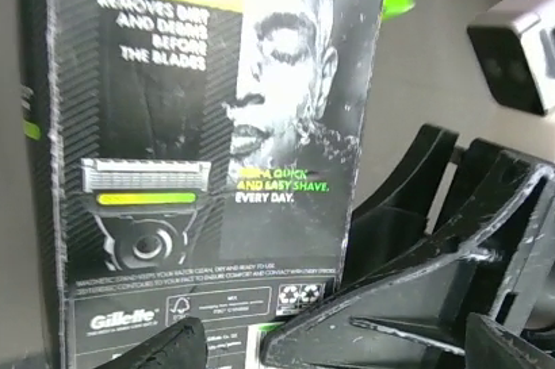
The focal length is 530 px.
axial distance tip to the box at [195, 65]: 5 centimeters.
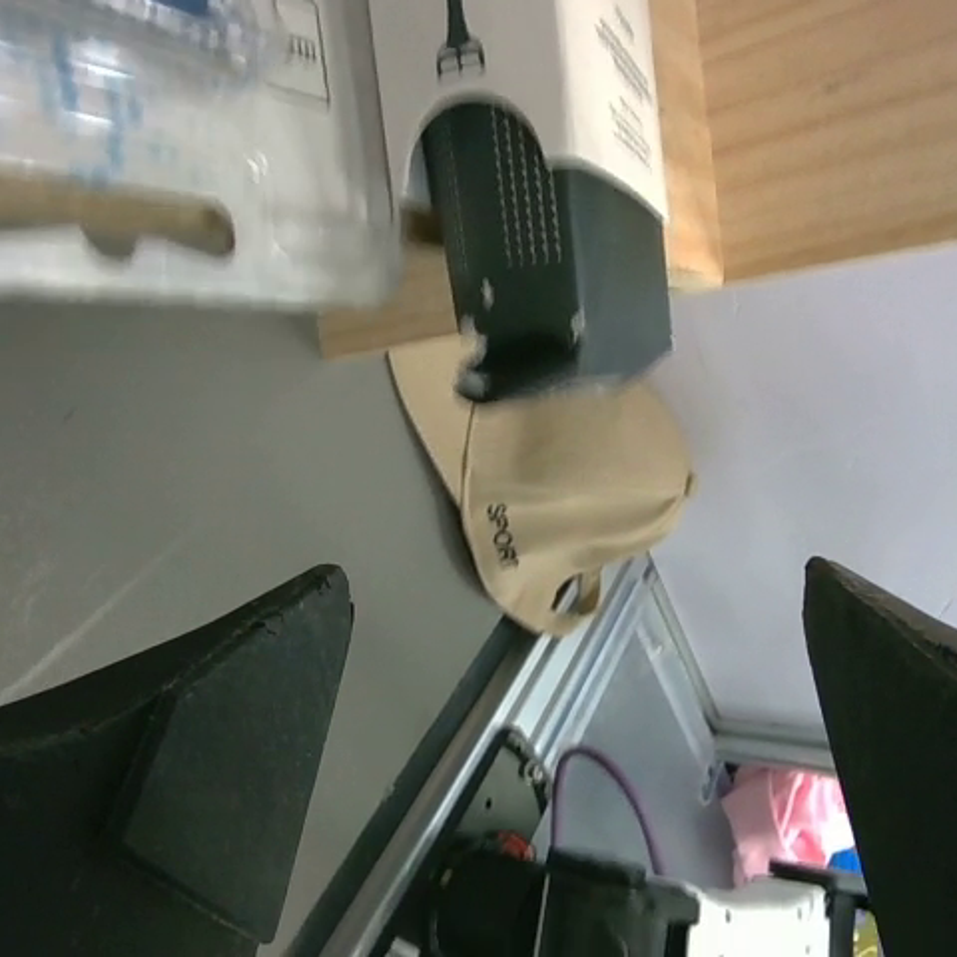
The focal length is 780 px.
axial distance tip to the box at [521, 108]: 3 centimeters.
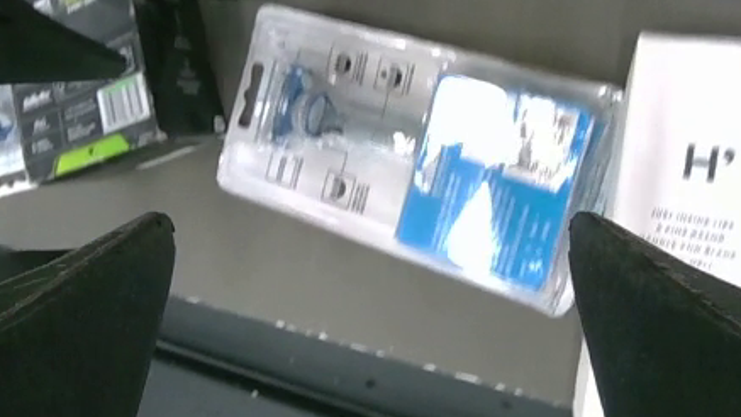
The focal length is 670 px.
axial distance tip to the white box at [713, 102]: 8 centimeters.
